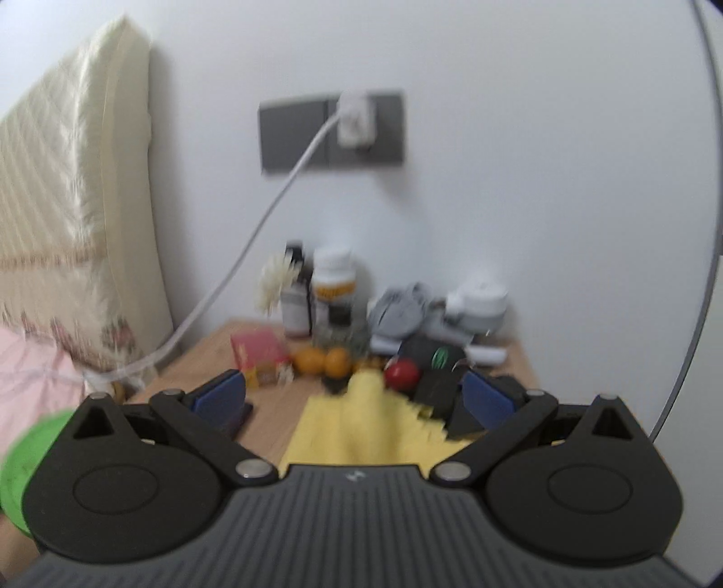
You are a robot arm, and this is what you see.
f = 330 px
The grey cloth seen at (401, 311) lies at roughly 31 cm from the camera.
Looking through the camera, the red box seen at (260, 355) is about 31 cm away.
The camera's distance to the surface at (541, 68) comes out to 25 cm.
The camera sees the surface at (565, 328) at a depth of 34 cm.
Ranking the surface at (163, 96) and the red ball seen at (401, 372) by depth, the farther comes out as the surface at (163, 96).
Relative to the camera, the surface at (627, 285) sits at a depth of 30 cm.
